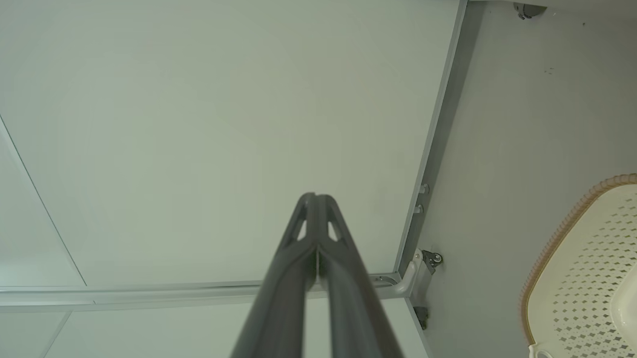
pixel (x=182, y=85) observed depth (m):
0.731
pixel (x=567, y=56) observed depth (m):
0.522
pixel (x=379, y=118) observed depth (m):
0.835
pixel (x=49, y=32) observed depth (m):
0.634
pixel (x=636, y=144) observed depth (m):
0.421
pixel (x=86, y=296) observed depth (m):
1.003
